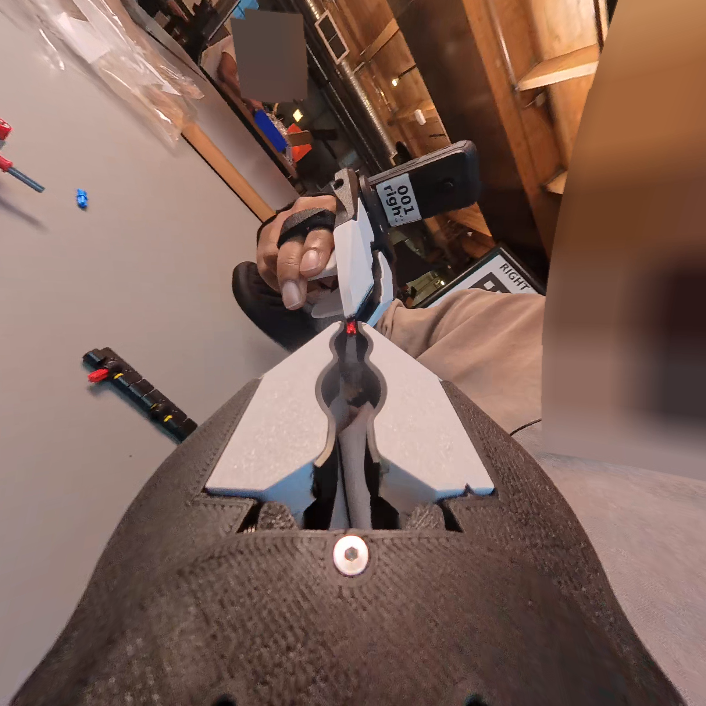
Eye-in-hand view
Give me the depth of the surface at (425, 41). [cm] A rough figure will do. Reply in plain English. Roughly 337 cm from the viewpoint.
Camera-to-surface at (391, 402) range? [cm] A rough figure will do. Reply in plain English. Approximately 9 cm.
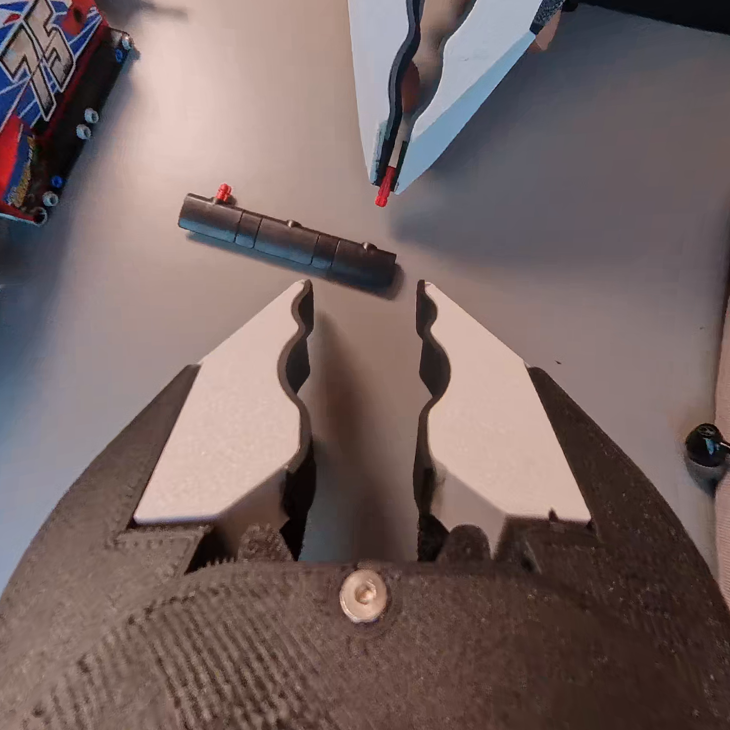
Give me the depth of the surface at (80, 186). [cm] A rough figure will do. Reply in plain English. Roughly 16 cm from the viewpoint.
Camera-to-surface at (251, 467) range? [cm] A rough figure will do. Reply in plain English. Approximately 7 cm.
